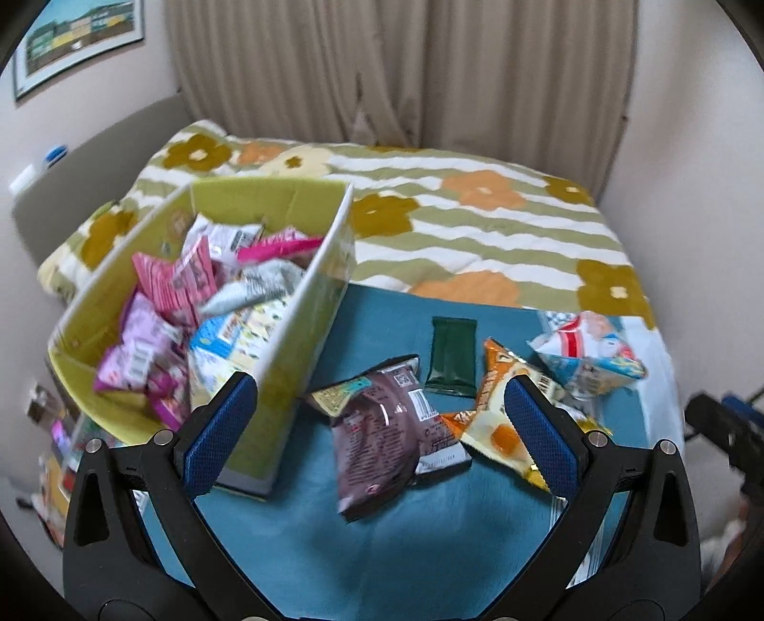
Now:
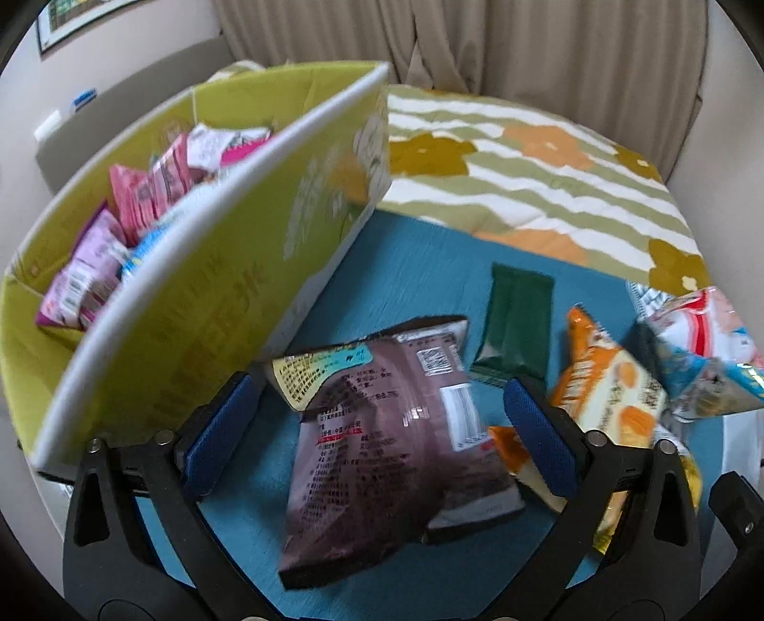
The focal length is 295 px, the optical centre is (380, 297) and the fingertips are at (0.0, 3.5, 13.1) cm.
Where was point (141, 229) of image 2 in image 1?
[177, 311]
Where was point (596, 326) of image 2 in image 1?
[502, 349]
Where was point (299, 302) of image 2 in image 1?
[314, 358]
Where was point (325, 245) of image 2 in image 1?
[325, 320]
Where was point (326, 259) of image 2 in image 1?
[325, 328]
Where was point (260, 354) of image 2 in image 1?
[299, 392]
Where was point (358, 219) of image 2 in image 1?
[340, 297]
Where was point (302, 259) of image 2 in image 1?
[316, 333]
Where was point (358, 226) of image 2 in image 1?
[340, 300]
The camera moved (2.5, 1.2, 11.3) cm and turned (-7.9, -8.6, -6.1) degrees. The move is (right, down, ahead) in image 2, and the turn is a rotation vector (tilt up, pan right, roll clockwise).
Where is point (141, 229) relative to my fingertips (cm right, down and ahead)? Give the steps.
Same point in image 1: (177, 311)
Lens distortion: too large to triangulate
Estimated depth ≈ 17.7 cm
Right of the camera ≈ -19.6 cm
Down from the camera ≈ -5.5 cm
Offset = (right, down, depth) − fingertips = (-19.6, -5.5, 17.7) − (0.0, 3.5, 13.1) = (-19.6, -9.0, 4.6) cm
Would closing now pinch that exact spot? no
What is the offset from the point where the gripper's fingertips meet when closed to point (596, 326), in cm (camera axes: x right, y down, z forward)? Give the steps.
Same point in image 1: (502, 349)
Lens distortion: too large to triangulate
Estimated depth ≈ 14.0 cm
Right of the camera ≈ 12.9 cm
Down from the camera ≈ 1.8 cm
Offset = (right, down, depth) − fingertips = (12.9, 1.8, 14.0) − (0.0, 3.5, 13.1) = (12.9, -1.7, 0.9) cm
Would closing now pinch that exact spot? no
